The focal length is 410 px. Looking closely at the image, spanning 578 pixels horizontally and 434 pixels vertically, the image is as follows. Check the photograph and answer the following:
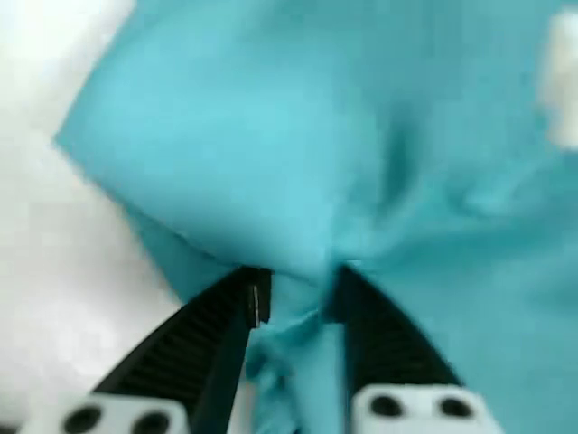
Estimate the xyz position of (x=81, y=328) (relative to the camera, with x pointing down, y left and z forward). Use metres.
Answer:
(0.041, 0.075, 0.148)

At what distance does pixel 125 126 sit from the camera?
112 millimetres

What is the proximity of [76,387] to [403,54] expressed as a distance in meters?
0.17

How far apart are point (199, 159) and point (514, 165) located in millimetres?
96

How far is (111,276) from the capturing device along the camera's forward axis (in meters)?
0.14

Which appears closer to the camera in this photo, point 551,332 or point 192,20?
point 192,20

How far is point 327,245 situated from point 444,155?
0.04 m

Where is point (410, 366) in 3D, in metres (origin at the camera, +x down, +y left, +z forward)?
(0.032, -0.026, 0.086)

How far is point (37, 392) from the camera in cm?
16.2

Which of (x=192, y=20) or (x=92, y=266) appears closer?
(x=192, y=20)

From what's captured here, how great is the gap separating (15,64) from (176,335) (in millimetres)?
82

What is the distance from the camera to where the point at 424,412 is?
2.86 inches

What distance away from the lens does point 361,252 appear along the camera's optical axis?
0.13 metres

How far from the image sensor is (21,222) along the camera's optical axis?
5.04 inches

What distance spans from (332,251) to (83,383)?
0.369ft

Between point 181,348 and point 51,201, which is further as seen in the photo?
point 51,201

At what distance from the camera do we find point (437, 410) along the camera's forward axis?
0.07 metres

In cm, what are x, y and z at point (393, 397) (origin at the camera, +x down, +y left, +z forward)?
(3.4, -2.0, 7.7)

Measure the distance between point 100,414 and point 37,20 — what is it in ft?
0.31

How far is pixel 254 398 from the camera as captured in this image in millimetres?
158

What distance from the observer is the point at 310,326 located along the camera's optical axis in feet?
0.48
